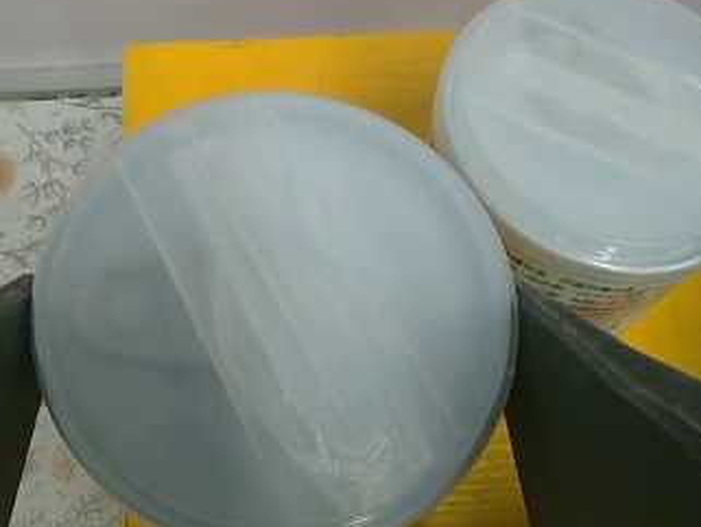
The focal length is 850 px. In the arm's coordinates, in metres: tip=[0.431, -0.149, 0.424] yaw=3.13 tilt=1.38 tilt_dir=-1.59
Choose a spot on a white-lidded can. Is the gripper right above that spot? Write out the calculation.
White-lidded can: pixel (608, 123)
Going straight down, the gripper lands at: (263, 296)
Error right in the picture ≈ 0.068 m
Error up in the picture ≈ 0.036 m
Picture right, in the arm's axes = (cos(yaw), sin(yaw)) = (cos(3.13), sin(3.13)) = (-1.000, 0.012)
Picture up, in the arm's axes = (-sin(yaw), cos(yaw)) = (-0.012, -1.000)
Move = error right × picture right + error up × picture up = 0.068 × (-1.000, 0.012) + 0.036 × (-0.012, -1.000) = (-0.068, -0.035) m
Target = tip + move = (0.431, -0.149) + (-0.068, -0.035) = (0.363, -0.184) m
Distance to move = √((-0.068)² + (-0.035)²) = 0.076 m
Lined up (within 0.02 m)? 0.076 ≥ 0.02, so no
